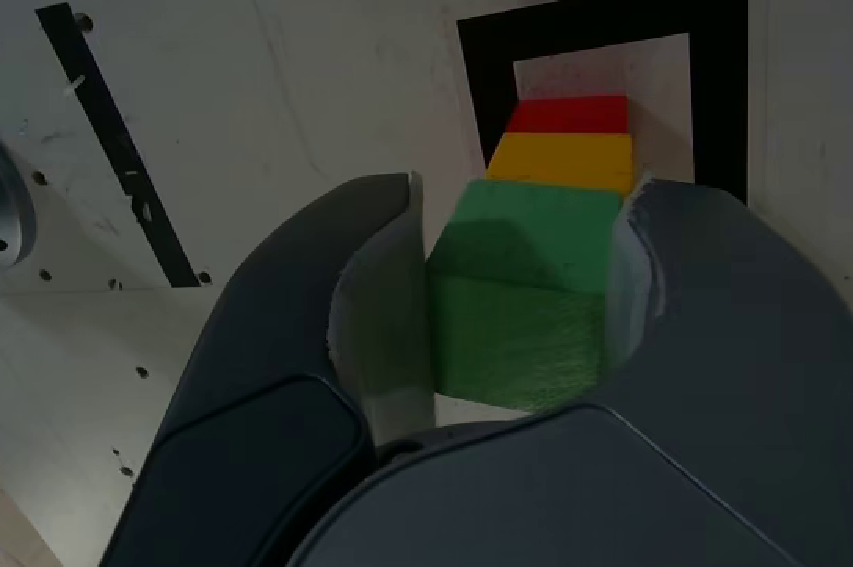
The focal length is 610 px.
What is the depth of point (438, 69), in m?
0.239
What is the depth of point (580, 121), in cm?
21.0
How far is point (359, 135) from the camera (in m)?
0.262
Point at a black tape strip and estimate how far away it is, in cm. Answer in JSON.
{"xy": [79, 65], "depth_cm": 28.4}
